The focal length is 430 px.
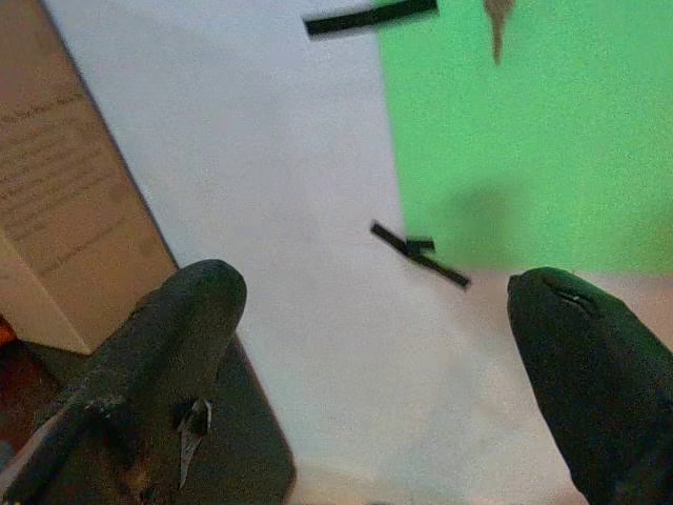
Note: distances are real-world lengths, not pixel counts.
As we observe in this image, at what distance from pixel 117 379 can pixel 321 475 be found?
35.40 inches

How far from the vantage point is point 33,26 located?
0.38m

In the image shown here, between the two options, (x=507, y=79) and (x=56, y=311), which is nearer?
(x=507, y=79)

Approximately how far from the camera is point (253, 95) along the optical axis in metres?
0.40

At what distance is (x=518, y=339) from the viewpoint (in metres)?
0.09

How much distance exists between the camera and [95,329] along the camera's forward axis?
47.4 cm

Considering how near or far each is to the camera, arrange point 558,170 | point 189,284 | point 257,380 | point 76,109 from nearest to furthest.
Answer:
1. point 189,284
2. point 558,170
3. point 76,109
4. point 257,380

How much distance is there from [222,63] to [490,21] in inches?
9.19

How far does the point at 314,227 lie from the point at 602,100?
0.945ft

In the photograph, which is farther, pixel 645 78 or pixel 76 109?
pixel 76 109

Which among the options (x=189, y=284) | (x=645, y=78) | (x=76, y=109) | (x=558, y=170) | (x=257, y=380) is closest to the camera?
(x=189, y=284)

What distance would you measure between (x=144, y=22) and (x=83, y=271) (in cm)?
25.9

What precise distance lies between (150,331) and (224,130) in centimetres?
40.4

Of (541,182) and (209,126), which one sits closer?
(541,182)

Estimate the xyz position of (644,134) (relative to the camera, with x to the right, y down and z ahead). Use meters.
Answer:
(0.232, -0.091, 0.321)

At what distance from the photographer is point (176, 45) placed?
39.5 cm

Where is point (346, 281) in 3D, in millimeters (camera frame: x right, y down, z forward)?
(8, 34, 512)

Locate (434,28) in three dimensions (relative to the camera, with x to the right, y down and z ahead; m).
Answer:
(0.072, -0.169, 0.319)

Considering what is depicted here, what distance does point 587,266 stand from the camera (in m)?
0.40

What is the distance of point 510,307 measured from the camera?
0.10m

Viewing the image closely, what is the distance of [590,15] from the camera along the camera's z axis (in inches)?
11.31

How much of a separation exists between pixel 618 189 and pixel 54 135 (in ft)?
1.69

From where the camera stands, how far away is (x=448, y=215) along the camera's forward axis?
16.26 inches
